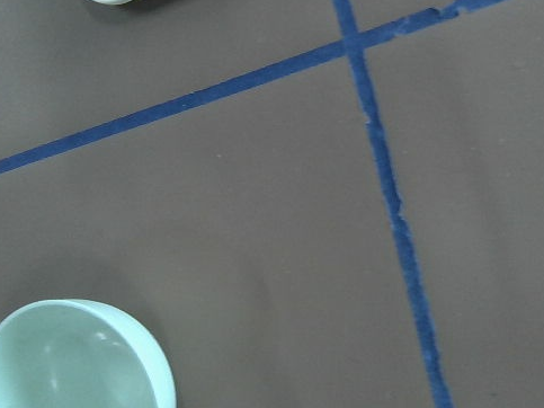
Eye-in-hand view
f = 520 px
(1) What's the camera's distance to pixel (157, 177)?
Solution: ~35.0 cm
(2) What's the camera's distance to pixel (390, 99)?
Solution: ~30.4 cm
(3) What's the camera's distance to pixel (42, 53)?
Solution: ~37.2 cm
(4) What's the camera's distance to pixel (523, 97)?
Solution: ~28.4 cm
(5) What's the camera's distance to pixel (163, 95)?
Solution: ~34.5 cm
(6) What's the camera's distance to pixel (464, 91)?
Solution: ~29.2 cm
